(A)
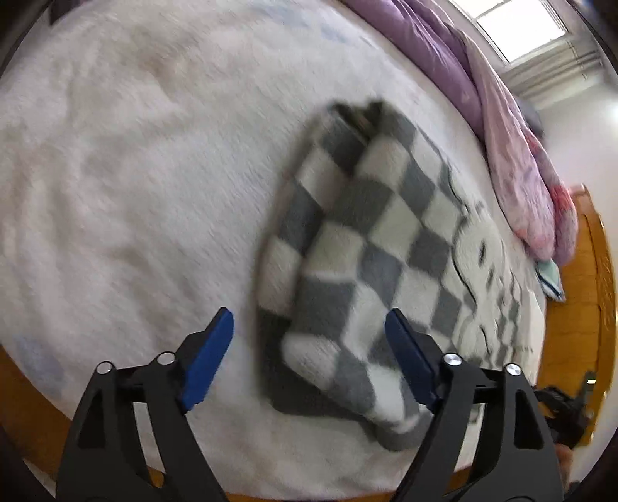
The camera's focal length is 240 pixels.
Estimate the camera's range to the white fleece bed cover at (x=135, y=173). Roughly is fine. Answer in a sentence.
The white fleece bed cover at (x=135, y=173) is at a depth of 5 in.

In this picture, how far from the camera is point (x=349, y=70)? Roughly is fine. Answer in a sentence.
Point (x=349, y=70) is at a depth of 11 in.

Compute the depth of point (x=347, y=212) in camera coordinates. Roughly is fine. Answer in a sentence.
Measured from the camera, point (x=347, y=212) is 7 in away.

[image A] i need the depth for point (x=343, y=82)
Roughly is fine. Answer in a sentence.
The camera is separated from point (x=343, y=82) by 10 in.

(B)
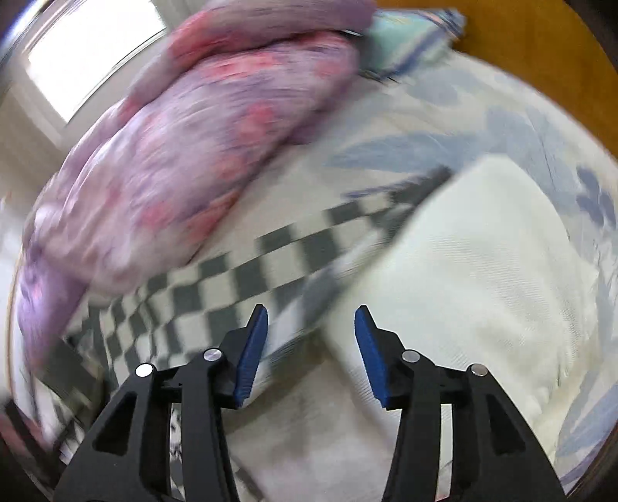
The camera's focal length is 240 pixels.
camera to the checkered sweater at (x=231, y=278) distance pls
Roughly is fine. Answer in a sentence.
The checkered sweater at (x=231, y=278) appears at a camera distance of 13 in.

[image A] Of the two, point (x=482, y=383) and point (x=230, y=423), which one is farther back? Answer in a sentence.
Between point (x=482, y=383) and point (x=230, y=423), the greater distance from the camera belongs to point (x=230, y=423).

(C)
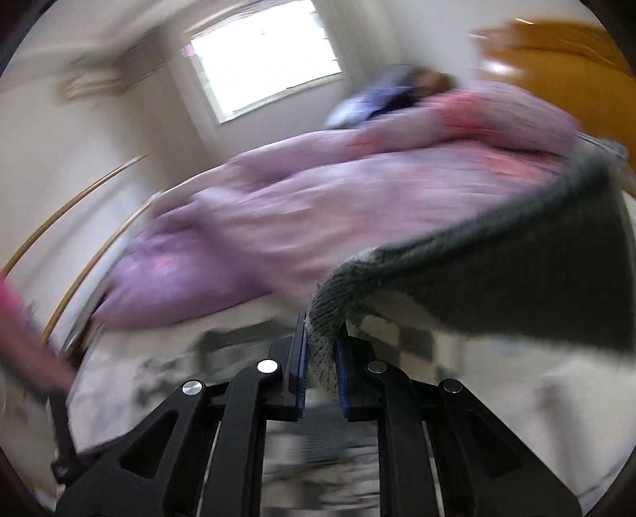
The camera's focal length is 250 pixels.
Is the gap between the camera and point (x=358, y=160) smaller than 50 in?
yes

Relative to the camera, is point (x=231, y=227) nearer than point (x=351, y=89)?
yes

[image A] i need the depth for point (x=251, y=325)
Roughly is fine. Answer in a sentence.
The distance from the camera to point (x=251, y=325) is 6 in.

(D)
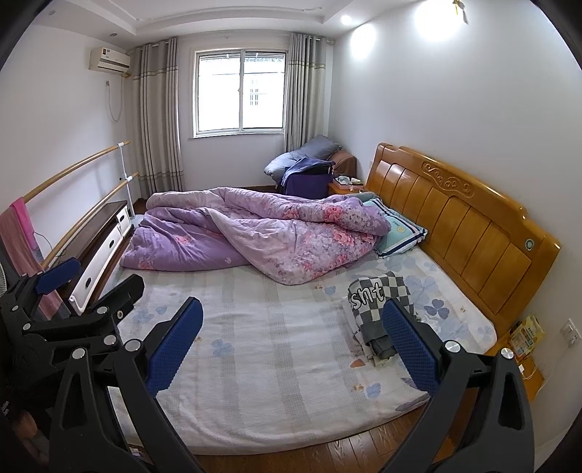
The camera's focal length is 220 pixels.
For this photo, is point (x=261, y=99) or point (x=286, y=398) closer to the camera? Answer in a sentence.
Checking point (x=261, y=99) against point (x=286, y=398), the one with less depth is point (x=286, y=398).

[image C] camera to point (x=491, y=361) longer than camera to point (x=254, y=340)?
no

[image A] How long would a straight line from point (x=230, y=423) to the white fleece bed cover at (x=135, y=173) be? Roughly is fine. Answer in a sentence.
Going straight from point (x=230, y=423) to the white fleece bed cover at (x=135, y=173) covers 8 in.

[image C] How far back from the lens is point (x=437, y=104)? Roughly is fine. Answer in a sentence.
The depth of point (x=437, y=104) is 18 in.

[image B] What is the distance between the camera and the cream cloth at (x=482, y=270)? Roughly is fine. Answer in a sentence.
The camera is separated from the cream cloth at (x=482, y=270) by 7 in.

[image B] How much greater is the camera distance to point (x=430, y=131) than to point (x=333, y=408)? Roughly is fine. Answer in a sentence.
The extra depth of point (x=430, y=131) over point (x=333, y=408) is 5 in.

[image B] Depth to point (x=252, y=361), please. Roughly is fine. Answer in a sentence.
Along the camera's viewing axis, point (x=252, y=361) is 3 in out.

